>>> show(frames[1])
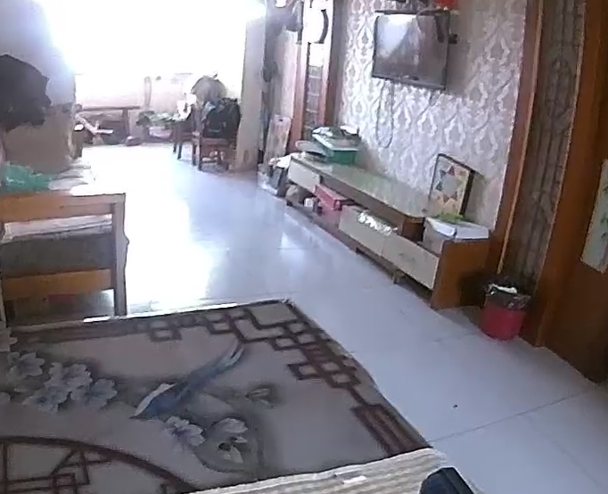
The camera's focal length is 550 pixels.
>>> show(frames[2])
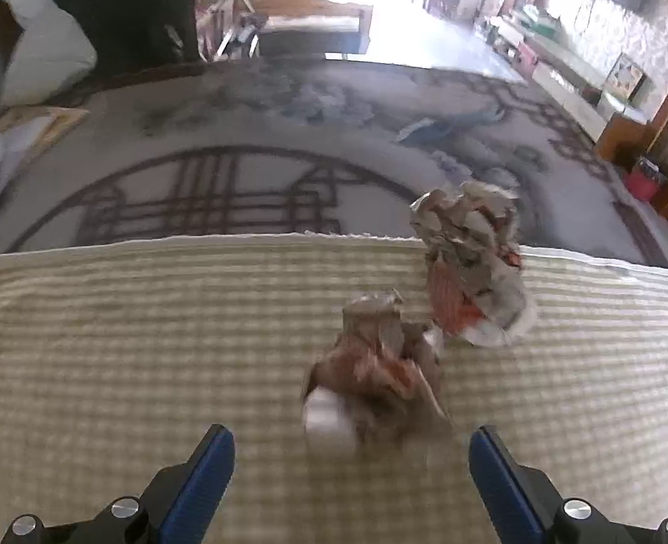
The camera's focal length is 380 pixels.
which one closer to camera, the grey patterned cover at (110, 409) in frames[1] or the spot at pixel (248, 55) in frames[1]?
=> I'd say the grey patterned cover at (110, 409) in frames[1].
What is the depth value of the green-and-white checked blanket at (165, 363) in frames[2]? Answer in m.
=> Maybe 0.19 m.
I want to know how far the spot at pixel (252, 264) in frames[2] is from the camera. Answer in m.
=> 0.23 m from the camera.
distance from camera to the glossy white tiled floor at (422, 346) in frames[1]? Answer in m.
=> The depth is 2.35 m.
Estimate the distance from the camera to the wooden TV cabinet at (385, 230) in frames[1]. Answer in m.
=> The wooden TV cabinet at (385, 230) in frames[1] sits about 3.03 m away.
